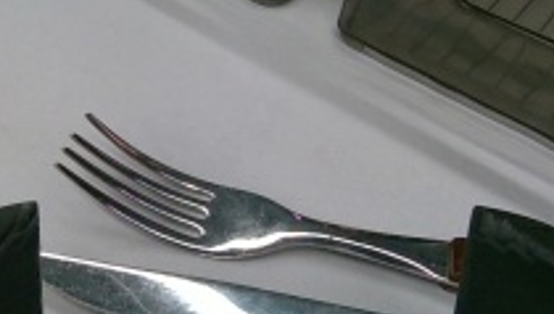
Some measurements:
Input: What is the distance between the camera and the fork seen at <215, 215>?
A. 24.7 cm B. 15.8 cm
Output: B
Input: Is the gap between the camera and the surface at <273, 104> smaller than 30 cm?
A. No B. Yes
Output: B
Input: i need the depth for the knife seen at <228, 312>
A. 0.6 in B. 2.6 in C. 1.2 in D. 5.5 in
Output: D
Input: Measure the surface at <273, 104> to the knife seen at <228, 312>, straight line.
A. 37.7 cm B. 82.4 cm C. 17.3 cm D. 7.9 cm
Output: D
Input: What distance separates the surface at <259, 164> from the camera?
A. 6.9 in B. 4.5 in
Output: A
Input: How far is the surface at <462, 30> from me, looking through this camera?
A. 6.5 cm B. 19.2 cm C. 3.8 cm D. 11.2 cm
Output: B
